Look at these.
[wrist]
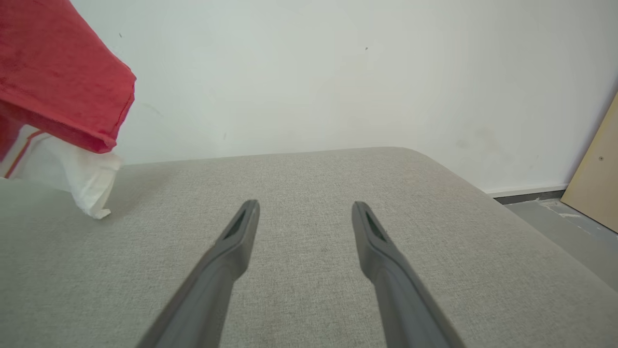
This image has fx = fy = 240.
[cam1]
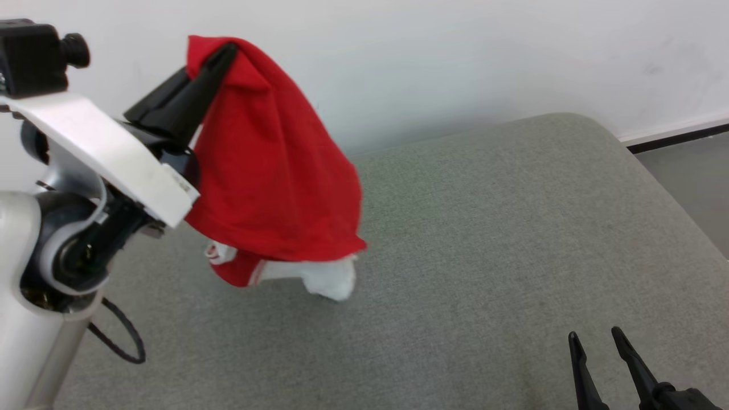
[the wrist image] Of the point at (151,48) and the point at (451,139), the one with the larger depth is the point at (451,139).
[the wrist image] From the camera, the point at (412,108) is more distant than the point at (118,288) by 19 in.
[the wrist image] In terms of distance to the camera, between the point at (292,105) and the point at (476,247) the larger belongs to the point at (292,105).
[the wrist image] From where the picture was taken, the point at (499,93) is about 27 in away.
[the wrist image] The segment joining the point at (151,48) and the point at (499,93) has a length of 37 in.
